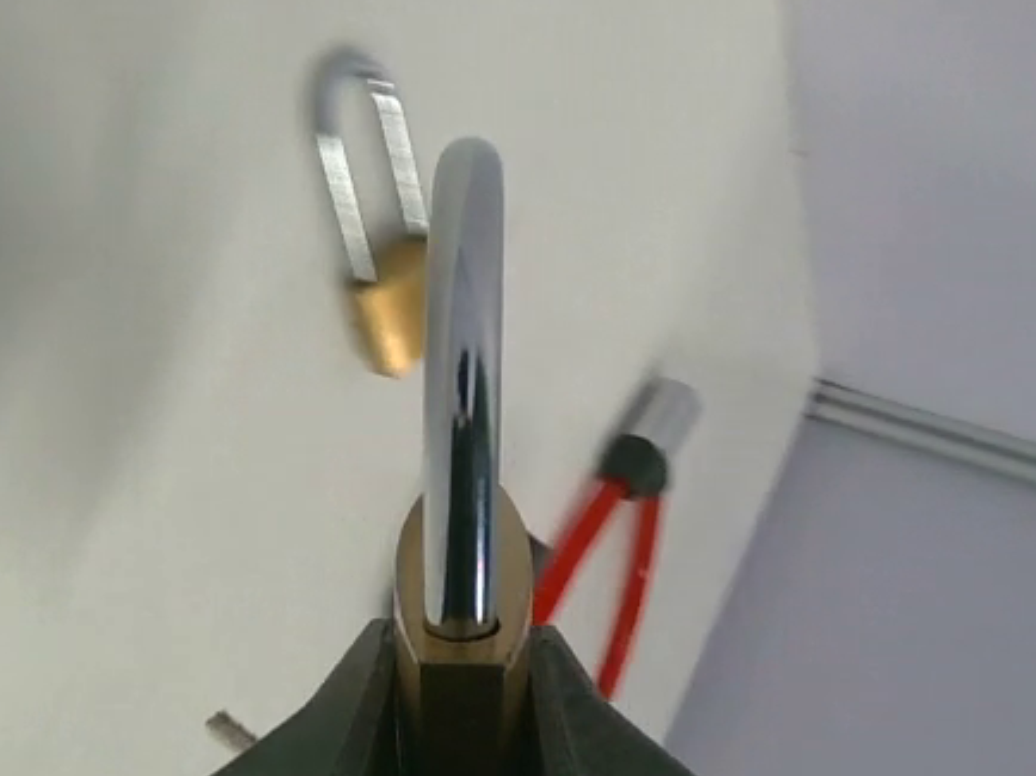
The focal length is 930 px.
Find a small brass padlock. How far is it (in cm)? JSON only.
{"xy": [385, 278], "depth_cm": 22.1}
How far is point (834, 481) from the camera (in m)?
0.84
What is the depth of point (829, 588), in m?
0.82
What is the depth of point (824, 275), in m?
0.64
